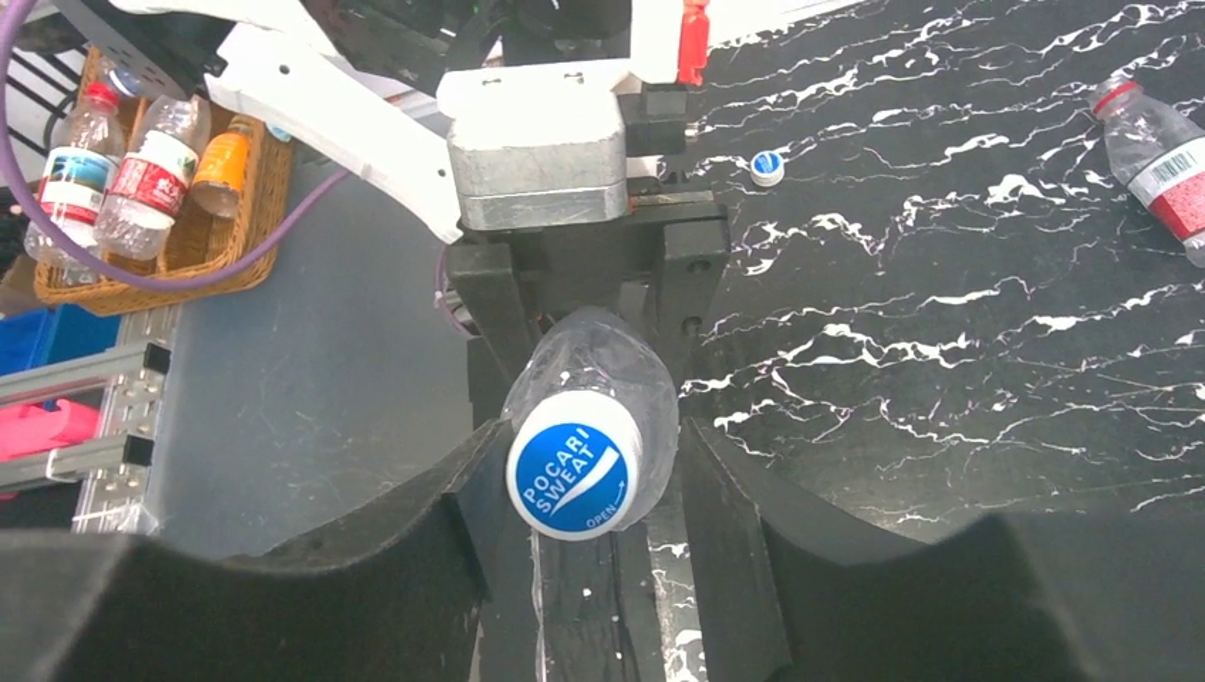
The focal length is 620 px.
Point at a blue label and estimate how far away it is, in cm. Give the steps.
Location: (570, 472)
Opposite edges: (522, 502), (619, 454)
Apparent size = sqrt((619 - 522)^2 + (502 - 454)^2) = 108 px
True size ≈ 2.3 cm
Distance from the camera = focal length * true size / apparent size = 620 * 2.3 / 108 = 13.2 cm
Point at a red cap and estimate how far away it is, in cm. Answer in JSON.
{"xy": [98, 91], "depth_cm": 73.4}
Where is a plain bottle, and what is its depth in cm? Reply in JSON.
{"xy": [148, 192], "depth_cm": 63.7}
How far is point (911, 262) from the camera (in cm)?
52.3
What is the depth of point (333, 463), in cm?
60.1
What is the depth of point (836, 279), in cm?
53.5
